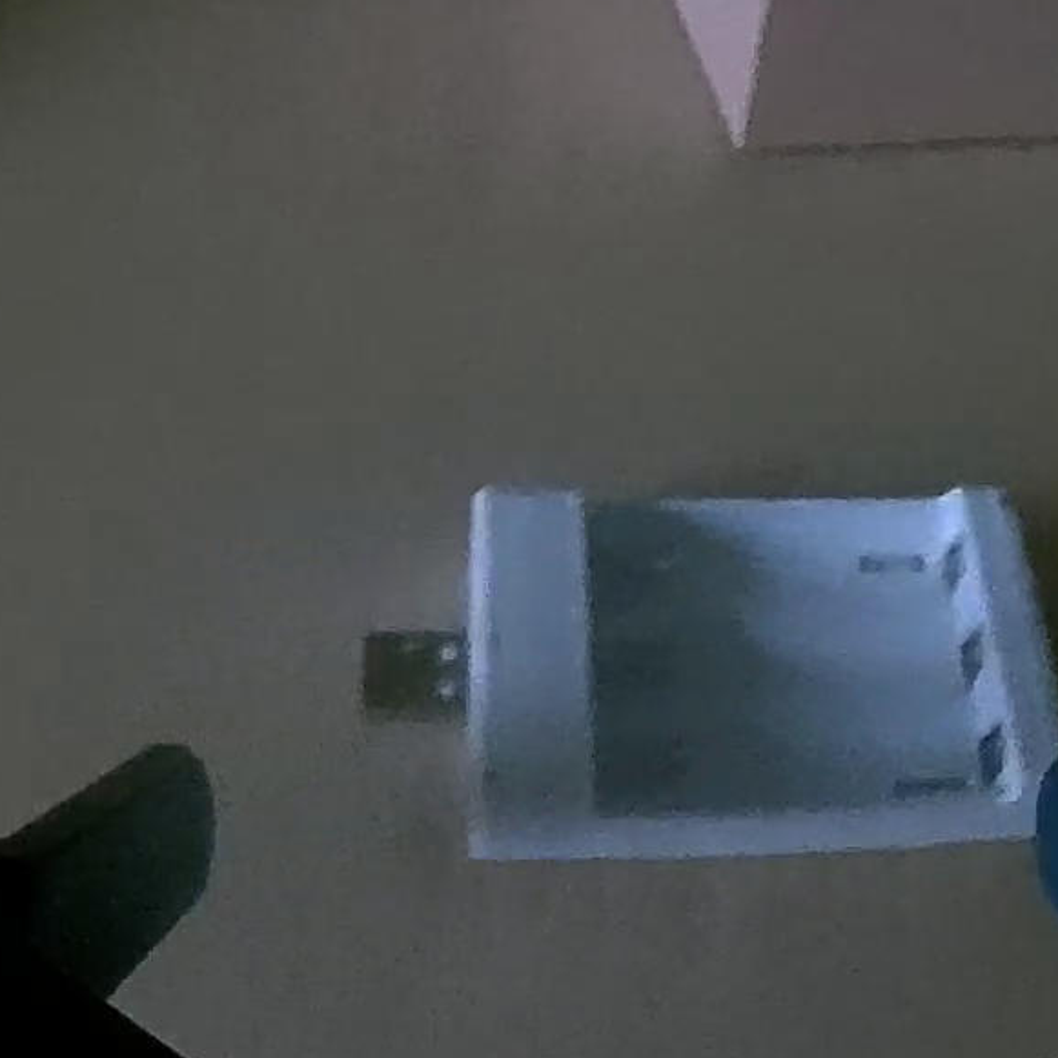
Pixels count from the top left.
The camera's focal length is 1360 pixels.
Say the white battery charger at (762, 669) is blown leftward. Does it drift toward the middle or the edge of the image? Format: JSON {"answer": "the middle"}
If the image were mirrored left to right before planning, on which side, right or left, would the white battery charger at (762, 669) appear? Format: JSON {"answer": "left"}
